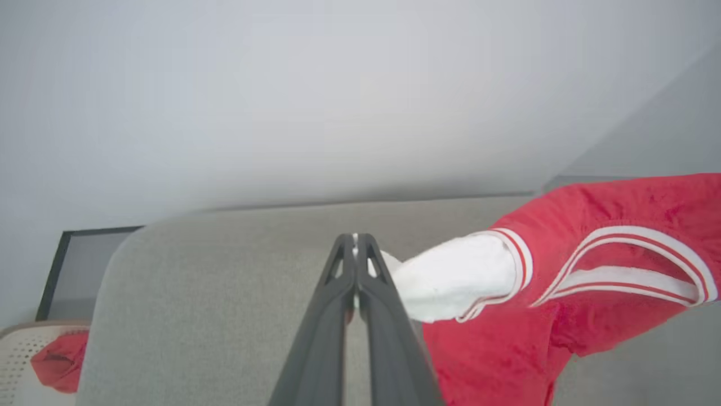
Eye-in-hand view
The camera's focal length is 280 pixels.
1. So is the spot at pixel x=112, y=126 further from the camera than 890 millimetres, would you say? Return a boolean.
false
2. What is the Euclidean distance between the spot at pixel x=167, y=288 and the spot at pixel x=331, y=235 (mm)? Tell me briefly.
Around 233 millimetres, point to point.
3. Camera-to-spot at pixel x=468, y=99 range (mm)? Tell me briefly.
Maybe 427 millimetres.
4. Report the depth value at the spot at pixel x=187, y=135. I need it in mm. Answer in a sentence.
I'd estimate 464 millimetres.
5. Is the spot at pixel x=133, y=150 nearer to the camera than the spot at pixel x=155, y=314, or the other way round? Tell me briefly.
the spot at pixel x=155, y=314
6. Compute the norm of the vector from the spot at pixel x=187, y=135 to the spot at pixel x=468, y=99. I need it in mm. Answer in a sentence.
I'd say 466 millimetres.
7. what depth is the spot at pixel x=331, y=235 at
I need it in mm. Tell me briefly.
Maybe 432 millimetres.
